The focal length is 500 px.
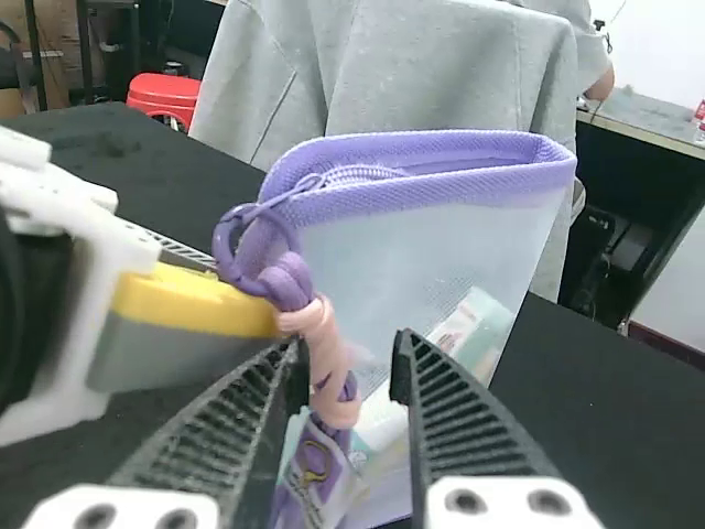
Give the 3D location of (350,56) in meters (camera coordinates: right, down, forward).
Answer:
(0.006, -0.247, 0.619)

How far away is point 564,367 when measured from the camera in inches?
15.06

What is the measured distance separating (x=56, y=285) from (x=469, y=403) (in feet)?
0.27

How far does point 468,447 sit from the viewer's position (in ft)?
0.30

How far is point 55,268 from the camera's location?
0.308 ft

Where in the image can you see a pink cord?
(321, 343)

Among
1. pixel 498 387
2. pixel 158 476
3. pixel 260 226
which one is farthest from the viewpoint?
pixel 498 387

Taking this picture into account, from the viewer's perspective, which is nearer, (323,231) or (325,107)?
(323,231)

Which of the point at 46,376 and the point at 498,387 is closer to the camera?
the point at 46,376

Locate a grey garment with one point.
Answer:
(386, 66)

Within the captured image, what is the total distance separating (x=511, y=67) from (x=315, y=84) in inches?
10.31

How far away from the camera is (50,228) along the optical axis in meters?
0.09

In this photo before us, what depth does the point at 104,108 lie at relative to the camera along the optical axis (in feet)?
2.19

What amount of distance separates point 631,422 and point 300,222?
1.031 feet

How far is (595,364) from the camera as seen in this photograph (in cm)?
39.0

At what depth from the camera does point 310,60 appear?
676mm

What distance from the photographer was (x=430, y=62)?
1.916 ft

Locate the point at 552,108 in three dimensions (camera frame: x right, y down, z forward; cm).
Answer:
(23.9, -17.3, 58.3)
